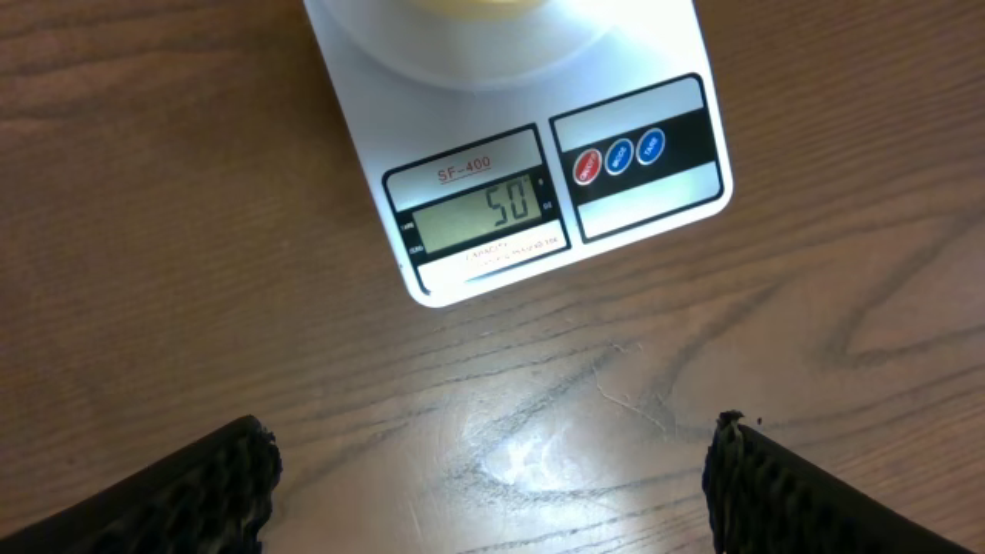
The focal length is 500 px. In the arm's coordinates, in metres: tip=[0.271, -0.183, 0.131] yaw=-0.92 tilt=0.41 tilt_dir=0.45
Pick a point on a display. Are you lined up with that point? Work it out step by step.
Display: at (490, 208)
Spot straight below the gripper: (469, 332)
Gap right in the picture ≈ 0.009 m
Gap up in the picture ≈ 0.056 m
Picture right, in the arm's axes = (cos(yaw), sin(yaw)) = (cos(-0.92), sin(-0.92)) = (0.606, -0.796)
Picture up, in the arm's axes = (-sin(yaw), cos(yaw)) = (0.796, 0.606)
Move = gap right × picture right + gap up × picture up = 0.009 × (0.606, -0.796) + 0.056 × (0.796, 0.606) = (0.050, 0.027) m
Goal = tip + move = (0.271, -0.183) + (0.050, 0.027) = (0.321, -0.156) m
Distance to move = √(0.050² + 0.027²) = 0.057 m
Lined up (within 0.02 m)? 0.057 ≥ 0.02, so no
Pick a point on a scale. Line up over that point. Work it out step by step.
Scale: at (647, 202)
Spot straight below the gripper: (469, 332)
Gap right in the picture ≈ 0.077 m
Gap up in the picture ≈ 0.060 m
Picture right, in the arm's axes = (cos(yaw), sin(yaw)) = (cos(-0.92), sin(-0.92)) = (0.606, -0.796)
Picture up, in the arm's axes = (-sin(yaw), cos(yaw)) = (0.796, 0.606)
Move = gap right × picture right + gap up × picture up = 0.077 × (0.606, -0.796) + 0.060 × (0.796, 0.606) = (0.094, -0.025) m
Goal = tip + move = (0.271, -0.183) + (0.094, -0.025) = (0.365, -0.208) m
Distance to move = √(0.094² + (-0.025)²) = 0.097 m
Lined up to begin with (within 0.02 m)? 0.097 ≥ 0.02, so no
